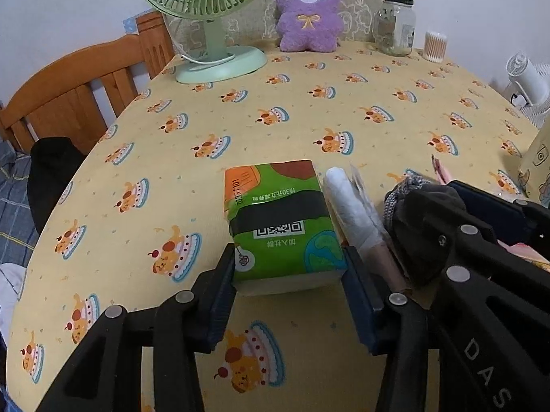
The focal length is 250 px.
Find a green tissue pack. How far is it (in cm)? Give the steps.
Pixel: (282, 222)
Opposite edges: (229, 228), (329, 216)
Apparent size = sqrt((329 - 229)^2 + (228 - 216)^2) = 101 px
True size ≈ 4.9 cm
Depth = focal length * true size / apparent size = 250 * 4.9 / 101 = 12.1 cm
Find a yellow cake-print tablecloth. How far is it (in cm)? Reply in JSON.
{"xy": [327, 113], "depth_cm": 26.5}
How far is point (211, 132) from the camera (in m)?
0.25
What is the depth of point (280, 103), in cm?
28.7
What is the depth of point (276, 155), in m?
0.22
